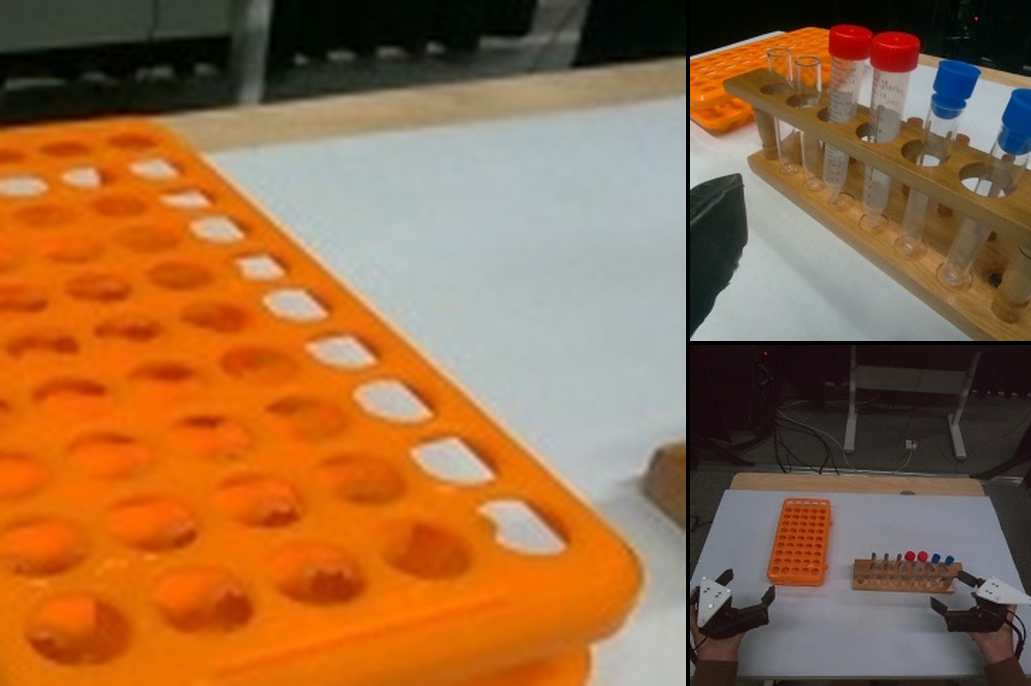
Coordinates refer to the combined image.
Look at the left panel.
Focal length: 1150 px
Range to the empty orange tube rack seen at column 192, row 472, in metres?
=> roughly 0.229 metres
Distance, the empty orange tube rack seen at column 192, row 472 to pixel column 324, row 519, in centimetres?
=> roughly 2.8 centimetres
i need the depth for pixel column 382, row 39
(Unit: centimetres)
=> roughly 265.6 centimetres
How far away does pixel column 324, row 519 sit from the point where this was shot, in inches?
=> roughly 8.7 inches
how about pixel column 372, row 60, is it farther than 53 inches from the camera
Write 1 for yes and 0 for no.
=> 1
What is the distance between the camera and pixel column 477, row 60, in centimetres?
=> roughly 277.0 centimetres
